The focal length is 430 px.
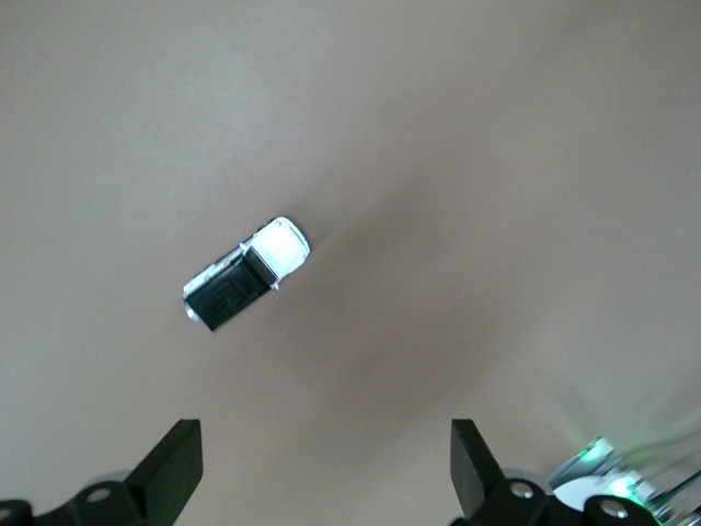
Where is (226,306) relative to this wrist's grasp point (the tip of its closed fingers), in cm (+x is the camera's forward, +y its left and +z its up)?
(22.8, 10.8, 2.7)

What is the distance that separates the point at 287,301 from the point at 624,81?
43.4 cm

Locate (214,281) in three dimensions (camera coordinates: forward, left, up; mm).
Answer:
(386, 127, -12)

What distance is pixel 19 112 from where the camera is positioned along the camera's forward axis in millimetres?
371

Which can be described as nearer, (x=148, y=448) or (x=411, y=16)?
(x=411, y=16)

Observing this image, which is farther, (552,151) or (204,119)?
(552,151)

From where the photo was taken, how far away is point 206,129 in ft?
1.311

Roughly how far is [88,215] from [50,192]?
36mm

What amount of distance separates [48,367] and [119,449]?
0.387 ft

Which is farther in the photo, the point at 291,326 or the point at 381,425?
the point at 381,425

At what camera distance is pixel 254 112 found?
1.321 feet

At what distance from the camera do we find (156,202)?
40.9 centimetres

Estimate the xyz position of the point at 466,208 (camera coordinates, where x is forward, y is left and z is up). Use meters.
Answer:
(0.461, -0.122, 0.064)

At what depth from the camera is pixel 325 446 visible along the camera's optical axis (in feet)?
1.663

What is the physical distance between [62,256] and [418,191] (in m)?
0.359

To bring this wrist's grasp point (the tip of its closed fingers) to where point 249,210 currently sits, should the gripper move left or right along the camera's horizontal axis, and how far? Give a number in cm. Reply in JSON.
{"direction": "left", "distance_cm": 9.5}

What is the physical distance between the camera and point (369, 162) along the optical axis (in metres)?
0.432

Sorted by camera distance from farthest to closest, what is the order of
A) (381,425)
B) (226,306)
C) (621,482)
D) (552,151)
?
(621,482) → (381,425) → (552,151) → (226,306)

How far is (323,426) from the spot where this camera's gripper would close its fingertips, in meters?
0.359

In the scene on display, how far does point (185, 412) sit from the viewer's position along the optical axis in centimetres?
46.8

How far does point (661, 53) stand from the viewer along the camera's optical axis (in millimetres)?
453

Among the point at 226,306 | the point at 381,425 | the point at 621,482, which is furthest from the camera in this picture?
the point at 621,482

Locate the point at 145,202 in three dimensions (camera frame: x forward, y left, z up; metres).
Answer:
(0.407, 0.201, 0.063)

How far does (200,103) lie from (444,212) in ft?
0.870

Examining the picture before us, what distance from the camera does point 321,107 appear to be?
1.351ft

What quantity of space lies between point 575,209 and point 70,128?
1.716ft

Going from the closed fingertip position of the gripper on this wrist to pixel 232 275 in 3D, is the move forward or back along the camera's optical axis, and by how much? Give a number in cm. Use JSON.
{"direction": "forward", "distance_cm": 22.3}
